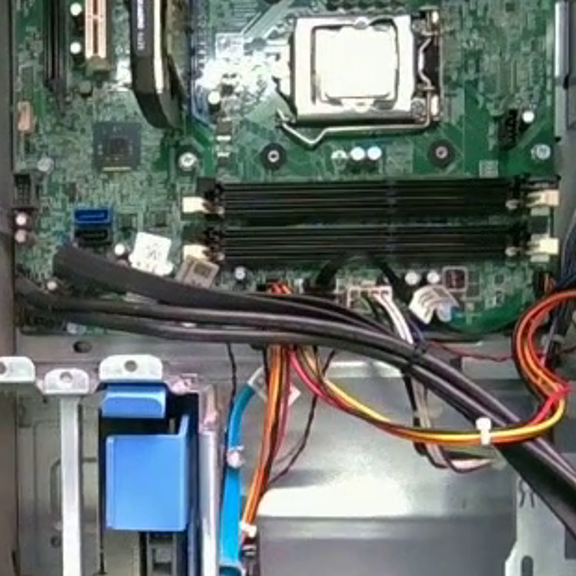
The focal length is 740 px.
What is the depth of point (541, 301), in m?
0.303
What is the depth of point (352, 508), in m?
0.355
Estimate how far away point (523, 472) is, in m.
0.255
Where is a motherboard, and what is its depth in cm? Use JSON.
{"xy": [248, 112], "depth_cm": 33.6}
